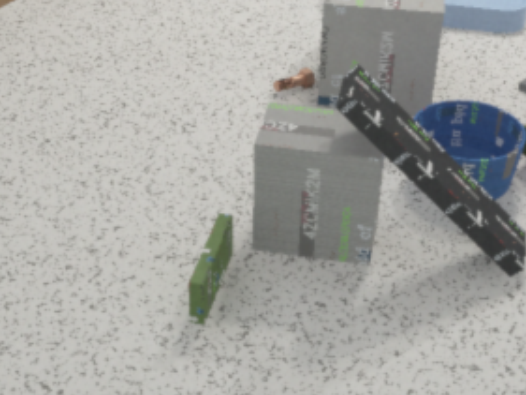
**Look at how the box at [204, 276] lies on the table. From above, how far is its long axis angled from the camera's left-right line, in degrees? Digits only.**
77

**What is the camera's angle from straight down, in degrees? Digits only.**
54

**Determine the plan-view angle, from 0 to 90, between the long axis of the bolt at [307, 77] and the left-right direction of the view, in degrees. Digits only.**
29

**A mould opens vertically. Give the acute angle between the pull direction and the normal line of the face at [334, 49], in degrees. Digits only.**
90

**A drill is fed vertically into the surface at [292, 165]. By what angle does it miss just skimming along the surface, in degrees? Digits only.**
0

